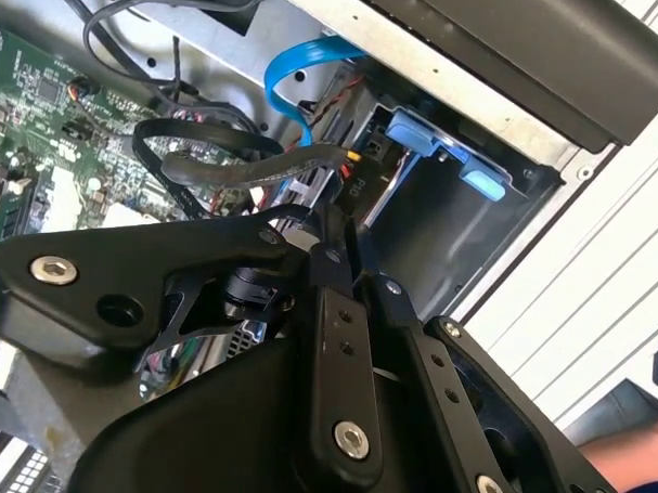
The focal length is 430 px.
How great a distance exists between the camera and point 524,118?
13.4 cm

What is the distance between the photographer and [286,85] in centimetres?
19.8

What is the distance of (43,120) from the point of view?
28.3cm

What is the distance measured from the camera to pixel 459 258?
7.44 inches

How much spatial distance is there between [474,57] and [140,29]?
23.0 centimetres

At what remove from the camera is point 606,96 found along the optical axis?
0.429ft

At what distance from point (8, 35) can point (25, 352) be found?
0.29 m

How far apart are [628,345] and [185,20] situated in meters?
0.43

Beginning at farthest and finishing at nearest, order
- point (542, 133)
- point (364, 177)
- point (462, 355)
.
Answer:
point (364, 177), point (542, 133), point (462, 355)

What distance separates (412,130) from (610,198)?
25.4 cm

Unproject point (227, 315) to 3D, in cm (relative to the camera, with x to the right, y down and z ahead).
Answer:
(-2.6, 1.8, 10.9)

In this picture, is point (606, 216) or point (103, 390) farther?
point (606, 216)

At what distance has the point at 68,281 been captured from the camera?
0.232ft

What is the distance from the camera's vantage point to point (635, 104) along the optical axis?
13.2cm

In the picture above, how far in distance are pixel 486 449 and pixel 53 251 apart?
0.276 ft

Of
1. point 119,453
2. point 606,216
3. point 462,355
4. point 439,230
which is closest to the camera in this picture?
point 119,453

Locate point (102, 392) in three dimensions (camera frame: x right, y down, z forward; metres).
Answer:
(-0.036, 0.023, 0.068)

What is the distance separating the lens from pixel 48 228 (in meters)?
0.32

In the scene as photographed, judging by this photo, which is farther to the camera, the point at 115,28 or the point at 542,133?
the point at 115,28

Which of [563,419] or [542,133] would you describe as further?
[563,419]

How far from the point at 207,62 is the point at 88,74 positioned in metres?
0.08

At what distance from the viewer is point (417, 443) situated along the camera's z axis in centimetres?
7.9

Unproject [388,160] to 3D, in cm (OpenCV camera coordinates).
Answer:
(2.2, -3.1, 15.8)
